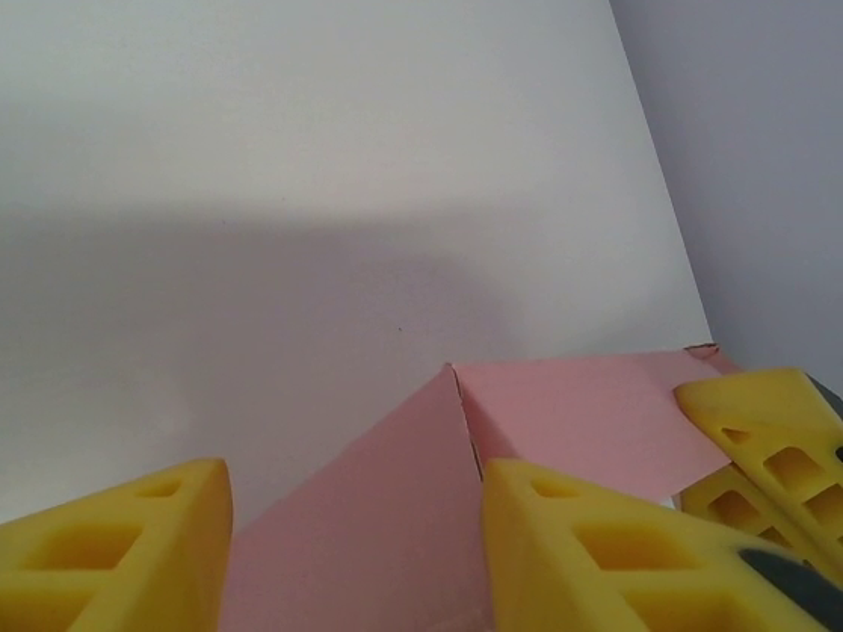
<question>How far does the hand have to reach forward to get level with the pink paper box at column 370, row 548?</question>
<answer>0.5 in</answer>
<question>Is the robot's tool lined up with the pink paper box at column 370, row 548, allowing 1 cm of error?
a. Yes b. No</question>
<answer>b. No</answer>
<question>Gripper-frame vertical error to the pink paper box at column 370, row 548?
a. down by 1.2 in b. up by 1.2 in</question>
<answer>a. down by 1.2 in</answer>
